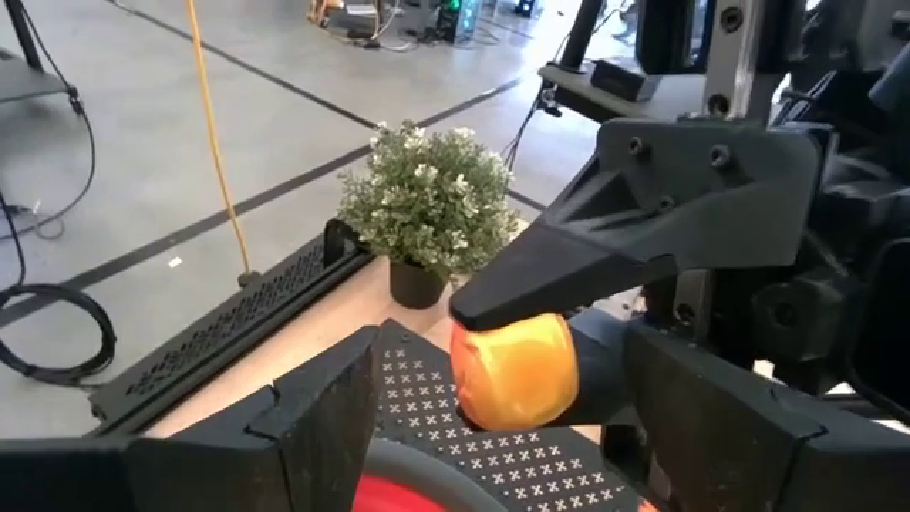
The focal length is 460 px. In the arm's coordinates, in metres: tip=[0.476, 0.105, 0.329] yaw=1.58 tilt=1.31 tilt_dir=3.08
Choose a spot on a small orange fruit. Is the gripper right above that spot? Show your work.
Small orange fruit: pixel (515, 371)
Where the gripper would land: (501, 341)
Offset right in the image ≈ 0.000 m
Offset up in the image ≈ -0.016 m
Image right, in the arm's axes = (cos(yaw), sin(yaw)) = (cos(1.58), sin(1.58)) = (-0.009, 1.000)
Image up, in the arm's axes = (-sin(yaw), cos(yaw)) = (-1.000, -0.009)
Move = offset right × image right + offset up × image up = 0.000 × (-0.009, 1.000) + (-0.016) × (-1.000, -0.009) = (0.016, 0.000) m
New position = tip + move = (0.476, 0.105) + (0.016, 0.000) = (0.492, 0.105) m
Length of the move = √(0.016² + 0.000²) = 0.016 m
Lined up (within 0.02 m)? 0.016 < 0.02, so yes
